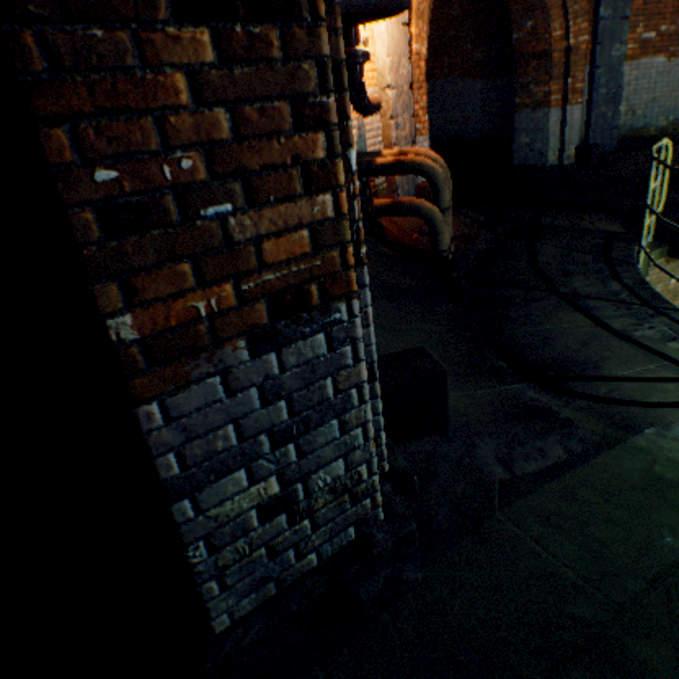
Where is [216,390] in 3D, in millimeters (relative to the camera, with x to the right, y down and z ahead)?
(-387, 166, 1687)

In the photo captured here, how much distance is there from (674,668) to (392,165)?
5442mm

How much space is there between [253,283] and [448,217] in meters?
5.14

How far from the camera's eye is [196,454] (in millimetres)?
1708

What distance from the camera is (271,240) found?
1.66 m

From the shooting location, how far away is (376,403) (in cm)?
249

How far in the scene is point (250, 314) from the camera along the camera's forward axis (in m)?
1.68

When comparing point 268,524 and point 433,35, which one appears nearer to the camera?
point 268,524

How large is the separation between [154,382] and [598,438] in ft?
9.27

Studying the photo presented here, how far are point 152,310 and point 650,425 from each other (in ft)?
10.5

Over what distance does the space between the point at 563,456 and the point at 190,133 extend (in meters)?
2.59

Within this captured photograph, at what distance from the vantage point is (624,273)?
5.76m

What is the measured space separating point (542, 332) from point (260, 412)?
3.60m

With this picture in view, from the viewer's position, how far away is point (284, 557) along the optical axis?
2.07 m

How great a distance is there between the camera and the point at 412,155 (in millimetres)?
6190

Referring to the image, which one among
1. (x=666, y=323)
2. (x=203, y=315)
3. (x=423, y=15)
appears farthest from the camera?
(x=423, y=15)

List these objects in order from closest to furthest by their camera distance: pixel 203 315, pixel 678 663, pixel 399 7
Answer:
pixel 203 315
pixel 678 663
pixel 399 7

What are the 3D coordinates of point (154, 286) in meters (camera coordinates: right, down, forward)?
(-0.51, -0.14, 1.48)

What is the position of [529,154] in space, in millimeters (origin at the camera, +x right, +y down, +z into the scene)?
(4002, -3879, 10801)

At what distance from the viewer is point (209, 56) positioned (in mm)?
1407

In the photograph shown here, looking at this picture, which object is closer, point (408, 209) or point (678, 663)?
point (678, 663)

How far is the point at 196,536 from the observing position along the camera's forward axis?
180 centimetres
